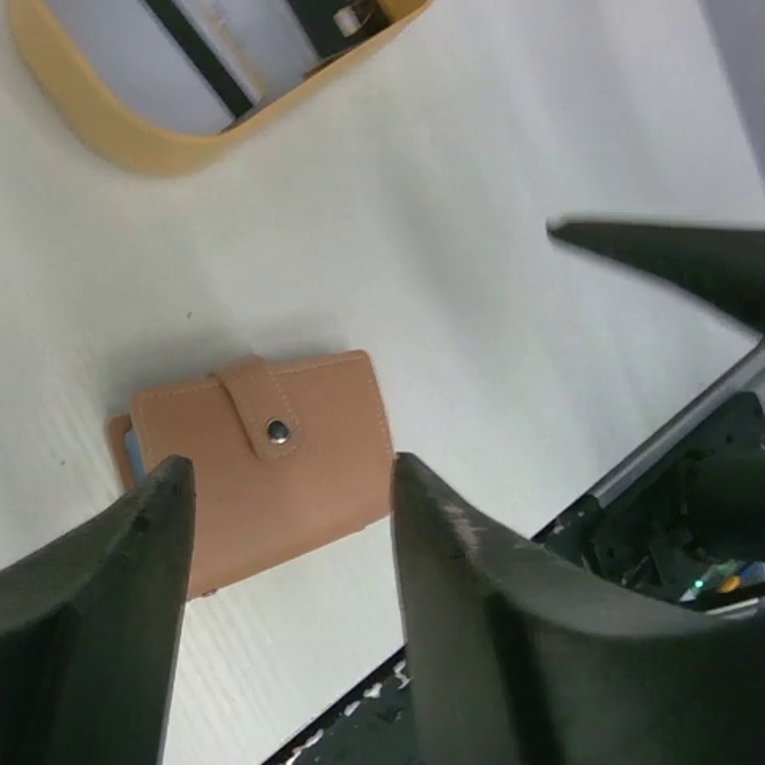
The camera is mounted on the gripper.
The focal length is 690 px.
1. Find the left/right offset of the wallet located at <276, 426> relative to the tips of the gripper. [m]
left 0.006 m
2. What's the remaining forward stroke to the wallet located at <276, 426>, in m?
0.074 m
